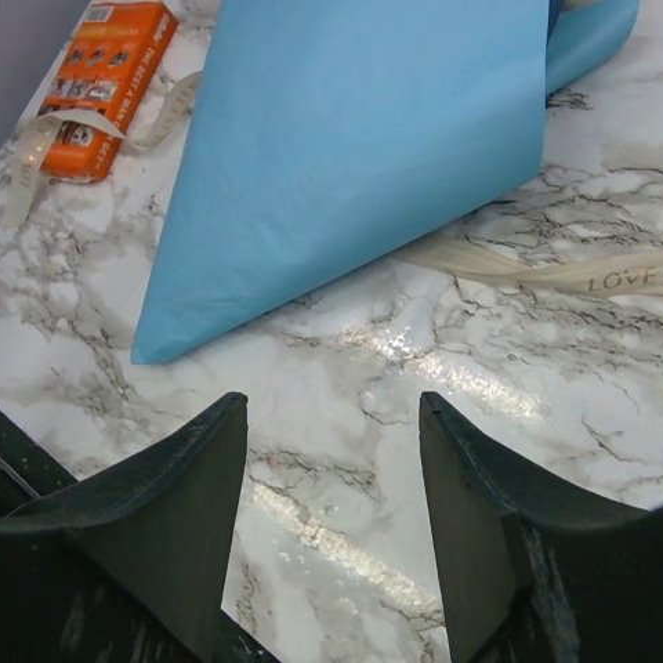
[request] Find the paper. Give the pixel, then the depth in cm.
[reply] (363, 137), 30 centimetres
